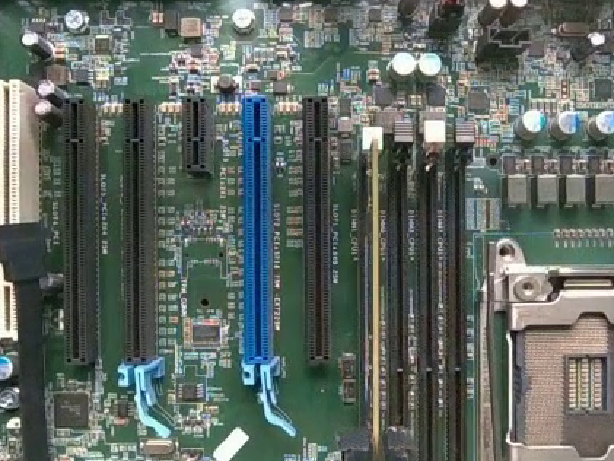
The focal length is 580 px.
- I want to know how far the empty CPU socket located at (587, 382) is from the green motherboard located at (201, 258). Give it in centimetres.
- It's about 14.5 centimetres.
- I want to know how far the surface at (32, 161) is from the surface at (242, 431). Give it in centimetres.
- It's about 11.9 centimetres.
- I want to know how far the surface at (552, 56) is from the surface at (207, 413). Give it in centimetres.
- It's about 17.9 centimetres.
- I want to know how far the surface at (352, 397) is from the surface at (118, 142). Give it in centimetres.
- It's about 12.3 centimetres.
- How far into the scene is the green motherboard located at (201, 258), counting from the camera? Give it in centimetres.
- About 20.6 centimetres.
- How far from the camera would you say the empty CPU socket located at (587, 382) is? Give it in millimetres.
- About 198 millimetres from the camera.
